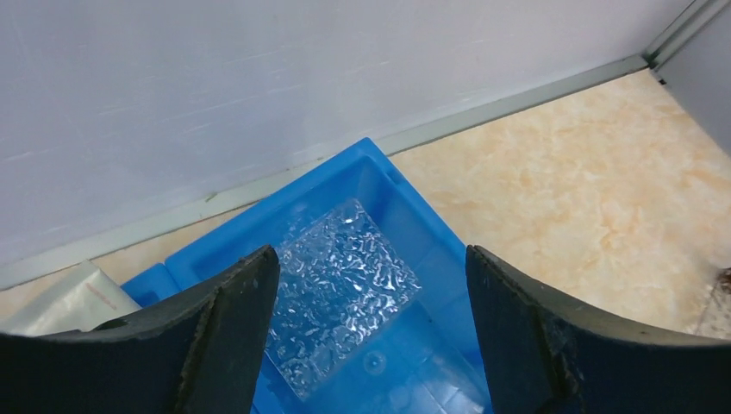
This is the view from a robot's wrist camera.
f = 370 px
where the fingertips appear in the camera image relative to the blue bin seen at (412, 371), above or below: above
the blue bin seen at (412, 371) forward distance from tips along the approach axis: 1.2 centimeters
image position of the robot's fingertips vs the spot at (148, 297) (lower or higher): higher
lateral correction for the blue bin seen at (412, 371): right
